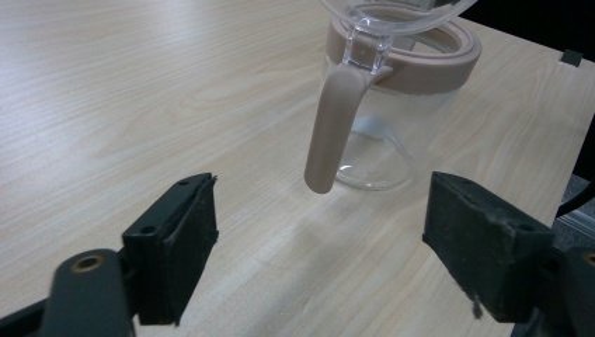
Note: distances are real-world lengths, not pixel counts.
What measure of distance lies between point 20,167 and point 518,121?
0.40m

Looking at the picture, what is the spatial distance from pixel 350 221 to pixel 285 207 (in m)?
0.04

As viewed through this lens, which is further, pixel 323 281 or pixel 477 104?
pixel 477 104

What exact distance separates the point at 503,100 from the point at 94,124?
0.37 m

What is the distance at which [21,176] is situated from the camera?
0.613 ft

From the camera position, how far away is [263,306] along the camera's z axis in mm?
149

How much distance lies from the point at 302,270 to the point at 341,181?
6.9 centimetres

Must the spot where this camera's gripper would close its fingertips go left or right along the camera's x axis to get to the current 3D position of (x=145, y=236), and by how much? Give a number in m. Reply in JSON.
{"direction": "left", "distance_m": 0.042}

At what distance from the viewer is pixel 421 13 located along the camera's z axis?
0.19 metres

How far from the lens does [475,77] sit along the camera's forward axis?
13.19 inches

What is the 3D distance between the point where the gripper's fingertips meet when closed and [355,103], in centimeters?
4.4

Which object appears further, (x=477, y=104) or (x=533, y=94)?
(x=533, y=94)

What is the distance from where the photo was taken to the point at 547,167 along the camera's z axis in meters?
0.24

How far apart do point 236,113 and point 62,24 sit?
0.805ft

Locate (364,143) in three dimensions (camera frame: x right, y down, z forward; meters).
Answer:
(0.039, -0.015, 0.181)

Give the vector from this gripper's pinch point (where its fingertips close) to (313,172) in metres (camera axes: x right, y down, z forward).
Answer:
(-0.001, -0.006, 0.048)

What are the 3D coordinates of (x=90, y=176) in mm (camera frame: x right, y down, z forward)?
(-132, 5, 193)

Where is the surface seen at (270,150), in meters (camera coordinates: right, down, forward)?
(-0.020, -0.013, 0.224)

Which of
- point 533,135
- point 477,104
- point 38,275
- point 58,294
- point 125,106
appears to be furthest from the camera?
point 477,104

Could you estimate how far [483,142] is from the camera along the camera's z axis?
10.07 inches

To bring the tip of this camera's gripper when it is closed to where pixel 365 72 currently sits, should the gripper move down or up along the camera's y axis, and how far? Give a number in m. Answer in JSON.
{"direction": "up", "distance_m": 0.050}

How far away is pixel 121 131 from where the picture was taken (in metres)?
0.22

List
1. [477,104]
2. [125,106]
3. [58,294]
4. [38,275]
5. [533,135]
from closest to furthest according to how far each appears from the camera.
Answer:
[58,294] < [38,275] < [125,106] < [533,135] < [477,104]

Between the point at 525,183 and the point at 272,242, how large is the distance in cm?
19.5

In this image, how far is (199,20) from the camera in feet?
1.21

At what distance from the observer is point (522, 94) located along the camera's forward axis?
31.8 cm

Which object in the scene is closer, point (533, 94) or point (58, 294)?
point (58, 294)
